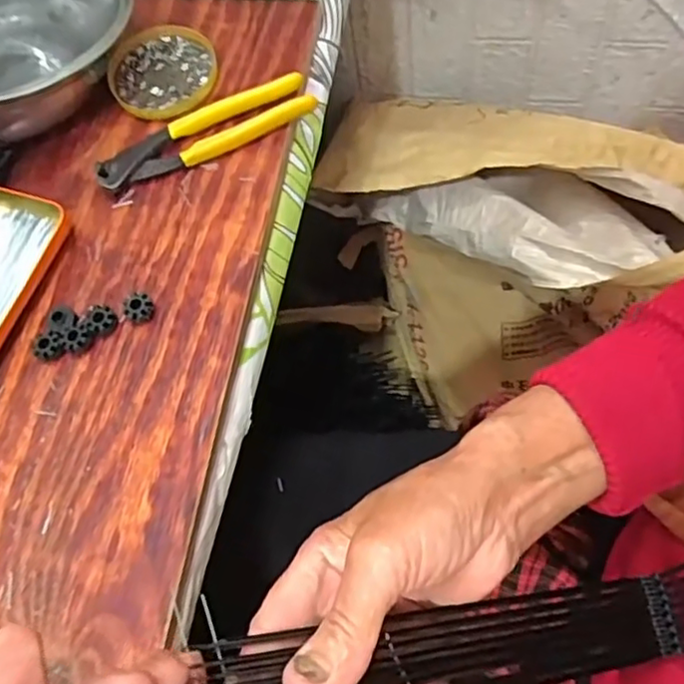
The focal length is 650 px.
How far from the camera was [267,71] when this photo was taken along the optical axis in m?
0.524

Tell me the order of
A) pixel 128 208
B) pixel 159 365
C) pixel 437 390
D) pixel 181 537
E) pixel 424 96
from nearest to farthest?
pixel 181 537, pixel 159 365, pixel 128 208, pixel 424 96, pixel 437 390

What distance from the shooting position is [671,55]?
787 millimetres

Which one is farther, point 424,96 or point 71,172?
point 424,96

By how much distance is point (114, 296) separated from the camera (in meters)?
0.443

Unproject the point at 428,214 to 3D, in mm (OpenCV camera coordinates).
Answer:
(98, -145, 743)

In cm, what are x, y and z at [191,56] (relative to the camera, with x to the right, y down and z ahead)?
(-12.0, -22.9, 52.4)

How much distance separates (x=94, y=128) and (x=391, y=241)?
52.3cm

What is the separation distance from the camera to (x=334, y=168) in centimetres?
77.4

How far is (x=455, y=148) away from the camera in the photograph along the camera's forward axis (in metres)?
0.710

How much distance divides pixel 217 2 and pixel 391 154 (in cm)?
26.5

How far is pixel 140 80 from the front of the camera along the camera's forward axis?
521mm

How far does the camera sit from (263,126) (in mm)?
479

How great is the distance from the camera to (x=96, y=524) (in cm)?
38.2

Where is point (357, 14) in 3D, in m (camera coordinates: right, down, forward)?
(0.020, -0.417, 0.832)

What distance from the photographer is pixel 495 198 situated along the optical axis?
2.212 feet

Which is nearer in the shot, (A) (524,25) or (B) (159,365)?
(B) (159,365)

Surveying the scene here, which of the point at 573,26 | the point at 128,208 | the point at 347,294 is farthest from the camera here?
the point at 347,294

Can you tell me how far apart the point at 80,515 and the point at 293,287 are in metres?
0.855

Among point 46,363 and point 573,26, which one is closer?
point 46,363

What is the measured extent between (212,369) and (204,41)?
0.284m

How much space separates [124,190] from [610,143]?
49.7 centimetres

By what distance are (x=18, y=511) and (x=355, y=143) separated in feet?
1.876
